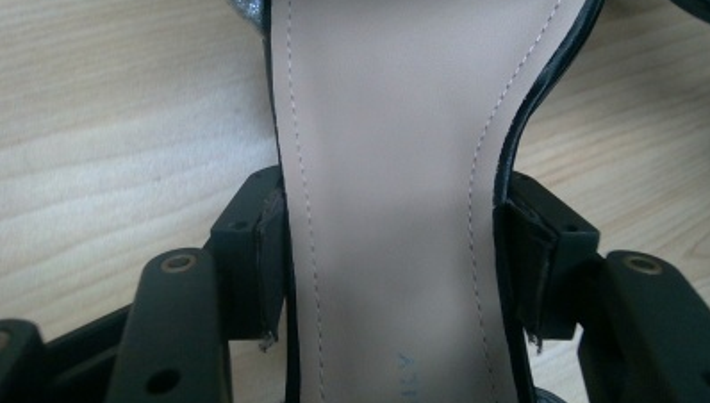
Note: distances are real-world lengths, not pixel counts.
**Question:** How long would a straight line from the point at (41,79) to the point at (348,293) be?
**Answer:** 14.3 cm

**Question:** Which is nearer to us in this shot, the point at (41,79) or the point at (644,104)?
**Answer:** the point at (41,79)

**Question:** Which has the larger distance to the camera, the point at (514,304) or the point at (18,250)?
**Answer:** the point at (18,250)

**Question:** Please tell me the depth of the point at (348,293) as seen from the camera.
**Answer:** 8.9 cm

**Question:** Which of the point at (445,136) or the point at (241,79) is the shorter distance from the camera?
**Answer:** the point at (445,136)

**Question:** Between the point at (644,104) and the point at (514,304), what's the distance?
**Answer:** 16.5 cm

